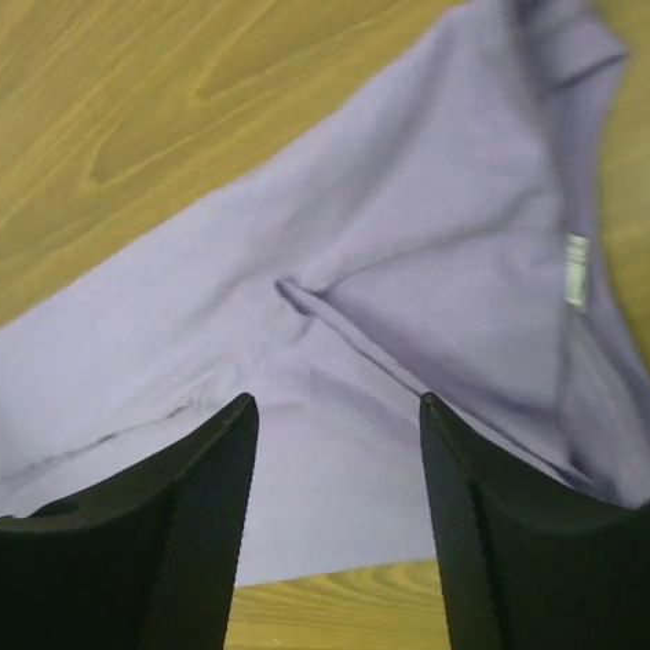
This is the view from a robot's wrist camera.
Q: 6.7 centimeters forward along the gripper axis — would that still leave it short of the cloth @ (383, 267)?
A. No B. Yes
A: B
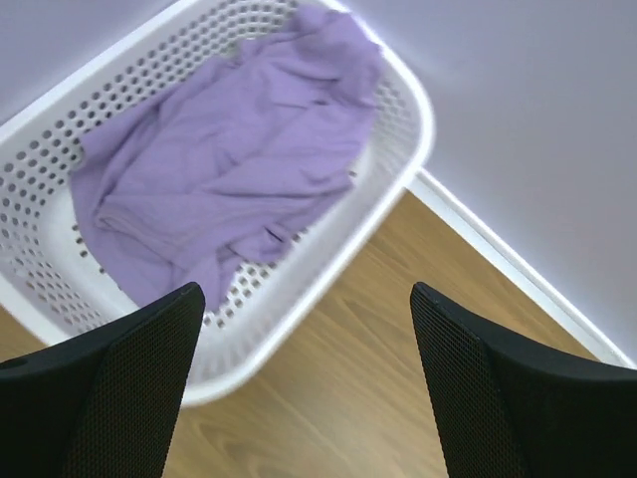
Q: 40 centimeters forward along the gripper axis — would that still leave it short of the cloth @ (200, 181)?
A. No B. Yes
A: A
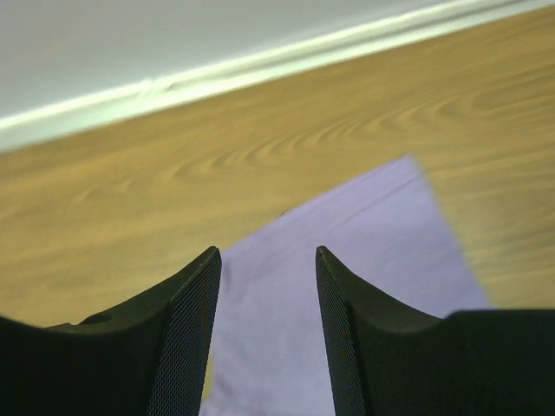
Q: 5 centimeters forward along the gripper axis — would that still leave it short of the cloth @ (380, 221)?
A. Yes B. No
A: A
